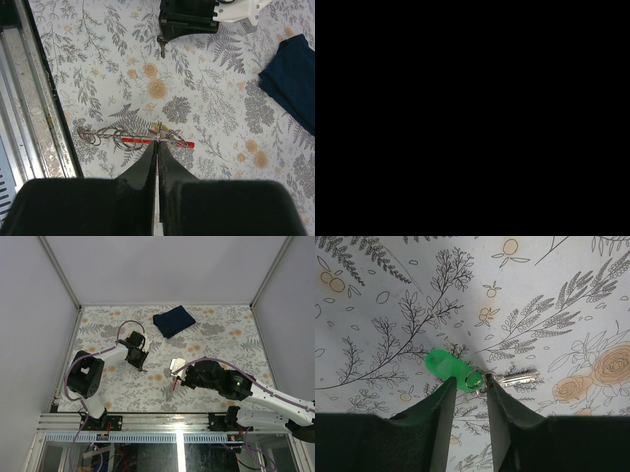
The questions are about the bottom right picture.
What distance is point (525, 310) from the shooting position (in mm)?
128

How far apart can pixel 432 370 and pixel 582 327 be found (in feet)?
0.374

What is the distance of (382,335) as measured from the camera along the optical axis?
132mm

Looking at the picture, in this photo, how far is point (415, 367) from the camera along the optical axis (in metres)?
0.146

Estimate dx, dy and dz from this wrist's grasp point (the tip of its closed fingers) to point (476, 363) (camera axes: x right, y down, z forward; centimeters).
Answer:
(0.6, -1.3, -0.3)

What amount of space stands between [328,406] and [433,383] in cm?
9.4

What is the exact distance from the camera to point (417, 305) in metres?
0.123

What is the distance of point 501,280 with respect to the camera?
118 millimetres

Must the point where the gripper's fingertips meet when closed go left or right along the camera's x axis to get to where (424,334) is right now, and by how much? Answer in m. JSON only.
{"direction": "left", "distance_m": 0.031}

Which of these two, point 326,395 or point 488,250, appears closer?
point 488,250

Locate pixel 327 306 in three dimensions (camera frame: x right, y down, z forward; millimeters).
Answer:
(-93, -32, 120)

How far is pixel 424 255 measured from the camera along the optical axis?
0.109m

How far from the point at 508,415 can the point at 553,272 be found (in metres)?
0.092

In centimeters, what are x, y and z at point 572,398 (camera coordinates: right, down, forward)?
(8.8, 3.7, 16.9)

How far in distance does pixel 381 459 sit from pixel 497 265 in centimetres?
11.2

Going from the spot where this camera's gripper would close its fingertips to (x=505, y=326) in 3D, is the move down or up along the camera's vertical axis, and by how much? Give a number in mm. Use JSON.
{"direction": "up", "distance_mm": 40}

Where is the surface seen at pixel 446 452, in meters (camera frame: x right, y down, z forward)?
(-0.014, 0.047, 0.094)

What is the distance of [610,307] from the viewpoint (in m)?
0.129

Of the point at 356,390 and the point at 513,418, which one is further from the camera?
the point at 356,390

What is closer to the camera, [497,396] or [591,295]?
[497,396]

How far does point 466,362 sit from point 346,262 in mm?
97

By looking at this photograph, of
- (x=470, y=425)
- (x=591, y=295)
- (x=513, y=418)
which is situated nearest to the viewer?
(x=513, y=418)

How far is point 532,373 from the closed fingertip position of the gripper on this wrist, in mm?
51

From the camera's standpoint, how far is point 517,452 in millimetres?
56

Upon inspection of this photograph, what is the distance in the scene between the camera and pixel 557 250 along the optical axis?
0.363ft

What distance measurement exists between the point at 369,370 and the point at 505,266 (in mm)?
123

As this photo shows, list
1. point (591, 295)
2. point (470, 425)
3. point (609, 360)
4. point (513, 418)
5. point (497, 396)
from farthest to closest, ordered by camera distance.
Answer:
point (470, 425) > point (609, 360) > point (591, 295) > point (497, 396) > point (513, 418)
